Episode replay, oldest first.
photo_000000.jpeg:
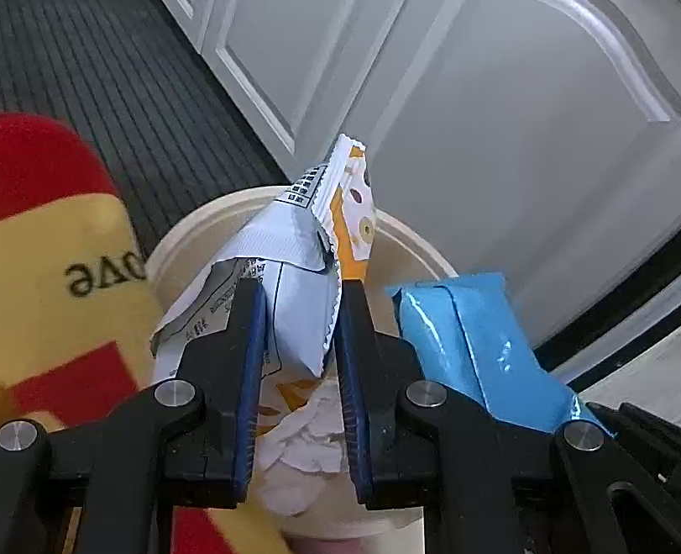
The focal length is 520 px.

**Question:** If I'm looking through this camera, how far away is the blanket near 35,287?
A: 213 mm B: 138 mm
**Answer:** A

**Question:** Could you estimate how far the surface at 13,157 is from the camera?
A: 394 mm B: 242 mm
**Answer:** B

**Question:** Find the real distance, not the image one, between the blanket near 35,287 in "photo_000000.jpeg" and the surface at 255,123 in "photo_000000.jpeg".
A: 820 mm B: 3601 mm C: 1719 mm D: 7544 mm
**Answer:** A

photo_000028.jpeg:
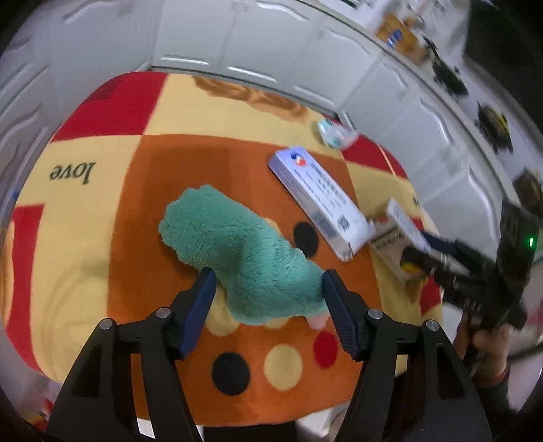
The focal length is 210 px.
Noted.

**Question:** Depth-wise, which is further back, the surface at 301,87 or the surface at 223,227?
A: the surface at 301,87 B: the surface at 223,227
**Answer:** A

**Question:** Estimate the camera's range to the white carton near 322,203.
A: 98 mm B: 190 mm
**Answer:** B

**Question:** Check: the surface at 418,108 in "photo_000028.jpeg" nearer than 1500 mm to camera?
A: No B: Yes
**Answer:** B

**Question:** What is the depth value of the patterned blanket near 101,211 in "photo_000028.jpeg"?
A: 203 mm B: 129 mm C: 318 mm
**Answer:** B

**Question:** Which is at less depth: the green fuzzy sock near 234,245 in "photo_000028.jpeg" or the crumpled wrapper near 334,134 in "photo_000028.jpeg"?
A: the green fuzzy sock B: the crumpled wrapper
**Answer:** A

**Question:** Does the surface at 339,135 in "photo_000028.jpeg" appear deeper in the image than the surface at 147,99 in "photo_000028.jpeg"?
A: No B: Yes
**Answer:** B

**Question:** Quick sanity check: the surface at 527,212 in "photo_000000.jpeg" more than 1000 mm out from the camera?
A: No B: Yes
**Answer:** A

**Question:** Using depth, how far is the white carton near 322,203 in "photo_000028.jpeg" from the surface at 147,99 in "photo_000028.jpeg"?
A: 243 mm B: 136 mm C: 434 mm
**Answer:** A

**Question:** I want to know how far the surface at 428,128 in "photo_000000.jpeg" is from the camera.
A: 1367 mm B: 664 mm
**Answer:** B

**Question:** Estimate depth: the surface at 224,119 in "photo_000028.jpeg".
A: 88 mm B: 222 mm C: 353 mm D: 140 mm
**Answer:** B

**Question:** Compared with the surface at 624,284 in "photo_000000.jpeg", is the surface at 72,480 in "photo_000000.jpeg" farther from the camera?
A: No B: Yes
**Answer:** A

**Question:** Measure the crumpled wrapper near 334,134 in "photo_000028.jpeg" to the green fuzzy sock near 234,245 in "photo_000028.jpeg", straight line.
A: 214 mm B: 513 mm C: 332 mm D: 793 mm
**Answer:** A

